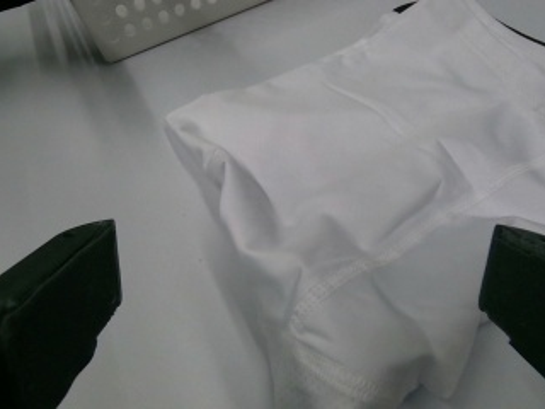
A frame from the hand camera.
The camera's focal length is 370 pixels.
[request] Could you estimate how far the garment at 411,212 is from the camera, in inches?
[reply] 6.6 inches
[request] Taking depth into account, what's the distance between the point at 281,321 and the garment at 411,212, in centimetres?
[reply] 7.8 centimetres
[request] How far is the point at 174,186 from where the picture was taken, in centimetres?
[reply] 21.5 centimetres
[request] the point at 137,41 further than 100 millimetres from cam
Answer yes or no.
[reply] yes
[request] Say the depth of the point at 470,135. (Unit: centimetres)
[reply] 19.4 centimetres
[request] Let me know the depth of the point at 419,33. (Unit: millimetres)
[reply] 255 millimetres
